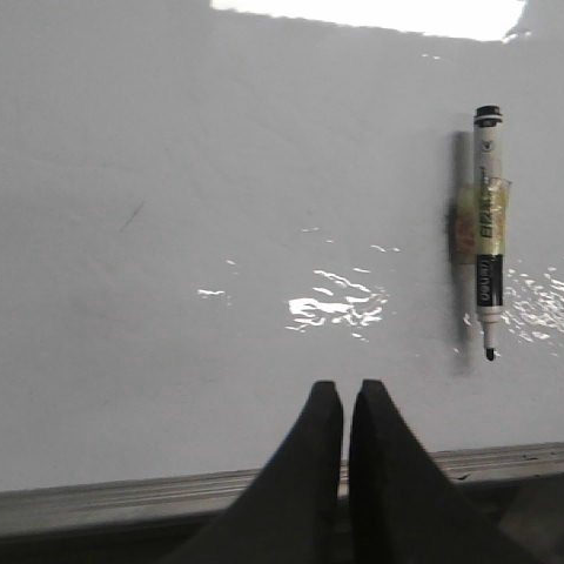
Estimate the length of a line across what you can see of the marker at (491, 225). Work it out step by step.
Physical size: about 14.0 cm
Opposite edges: (490, 106), (493, 357)
Size in pixels = sqrt((493 - 490)^2 + (357 - 106)^2) = 251 px
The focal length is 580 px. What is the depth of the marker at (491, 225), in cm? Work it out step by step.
Depth = focal length * physical size / size in pixels = 580 * 14.0 / 251 = 32.4 cm
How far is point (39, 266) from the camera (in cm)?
27.1
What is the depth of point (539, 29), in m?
0.35
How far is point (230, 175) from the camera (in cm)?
29.7
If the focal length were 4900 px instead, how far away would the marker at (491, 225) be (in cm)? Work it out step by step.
Depth = focal length * physical size / size in pixels = 4900 * 14.0 / 251 = 273.3 cm
